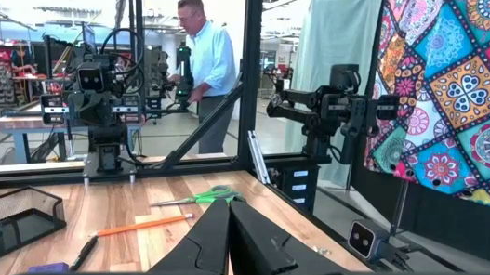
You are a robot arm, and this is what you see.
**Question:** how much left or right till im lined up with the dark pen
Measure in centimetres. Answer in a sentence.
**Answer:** Relative to the jaws, the side-to-side position of the dark pen is 18.6 centimeters left.

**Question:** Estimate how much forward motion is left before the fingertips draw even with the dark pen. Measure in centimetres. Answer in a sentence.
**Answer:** The remaining forward travel before the fingers are even with the dark pen is 28.7 centimeters.

